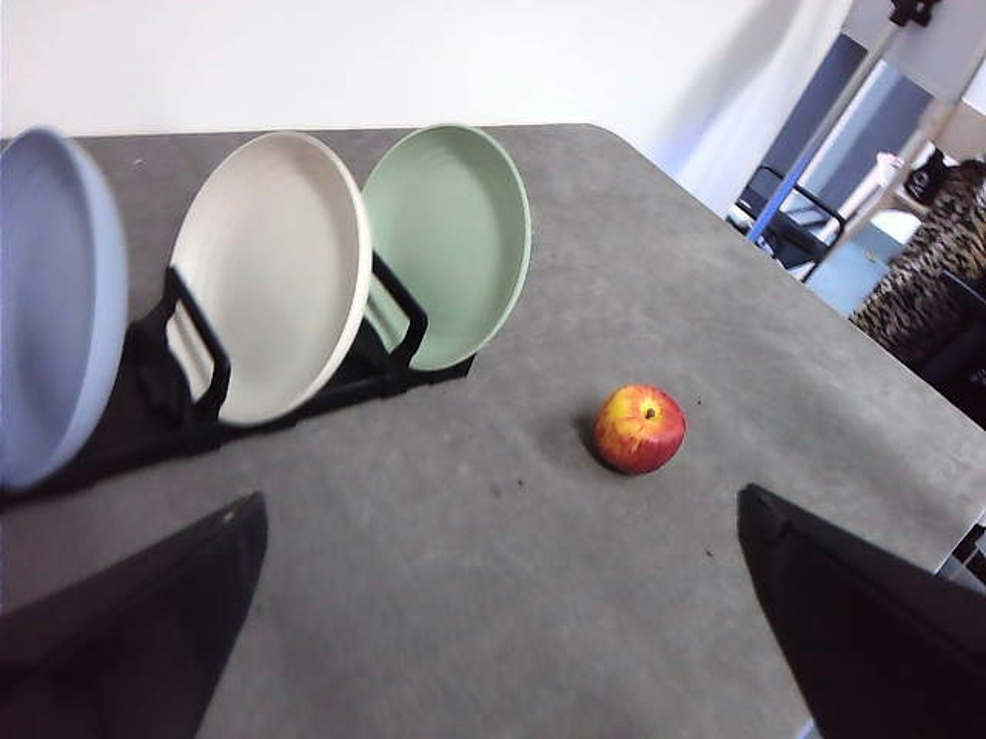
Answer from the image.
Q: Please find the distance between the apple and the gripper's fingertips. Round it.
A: about 0.45 m
